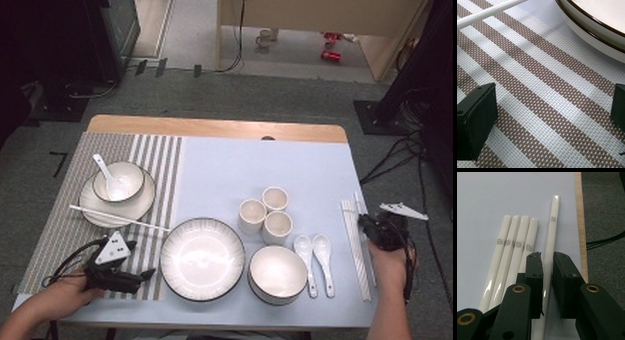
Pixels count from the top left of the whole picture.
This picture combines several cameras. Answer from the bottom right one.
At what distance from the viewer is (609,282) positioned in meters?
0.836

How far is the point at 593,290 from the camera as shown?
69mm

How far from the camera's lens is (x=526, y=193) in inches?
6.43

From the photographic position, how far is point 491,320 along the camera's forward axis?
0.061 meters

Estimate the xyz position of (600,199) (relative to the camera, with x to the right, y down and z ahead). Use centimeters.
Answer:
(44.0, -42.1, 115.3)

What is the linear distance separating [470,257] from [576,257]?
0.088 meters

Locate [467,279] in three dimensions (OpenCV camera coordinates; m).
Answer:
(-0.057, 0.018, 0.116)

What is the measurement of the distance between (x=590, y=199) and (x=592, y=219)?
19.7 cm

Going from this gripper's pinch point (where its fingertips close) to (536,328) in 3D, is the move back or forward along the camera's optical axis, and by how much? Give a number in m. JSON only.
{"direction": "back", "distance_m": 0.032}

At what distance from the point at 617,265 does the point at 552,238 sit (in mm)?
866

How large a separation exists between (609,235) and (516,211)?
958mm

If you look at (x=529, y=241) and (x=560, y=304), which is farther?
(x=529, y=241)

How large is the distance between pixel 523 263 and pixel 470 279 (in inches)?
1.72

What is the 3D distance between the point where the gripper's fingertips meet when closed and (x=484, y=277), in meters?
0.049

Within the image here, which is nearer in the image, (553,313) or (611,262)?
(553,313)

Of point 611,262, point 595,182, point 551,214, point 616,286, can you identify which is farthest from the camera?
point 595,182

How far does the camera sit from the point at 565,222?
5.62 inches

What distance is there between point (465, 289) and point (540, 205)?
104 millimetres

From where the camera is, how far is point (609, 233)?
0.996m

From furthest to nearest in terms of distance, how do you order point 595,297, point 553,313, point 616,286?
point 616,286 → point 553,313 → point 595,297

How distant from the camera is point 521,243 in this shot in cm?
12.3

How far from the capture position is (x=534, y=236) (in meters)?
0.127

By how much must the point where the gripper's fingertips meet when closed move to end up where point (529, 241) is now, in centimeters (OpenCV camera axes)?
(-1.3, -1.9, 1.1)

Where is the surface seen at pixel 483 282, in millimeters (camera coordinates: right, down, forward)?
(-44, 21, 115)

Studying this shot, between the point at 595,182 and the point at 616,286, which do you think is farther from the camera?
the point at 595,182

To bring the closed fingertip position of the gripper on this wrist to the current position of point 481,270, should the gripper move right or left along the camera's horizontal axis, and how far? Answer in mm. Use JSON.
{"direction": "left", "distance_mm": 51}

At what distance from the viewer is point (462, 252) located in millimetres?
128
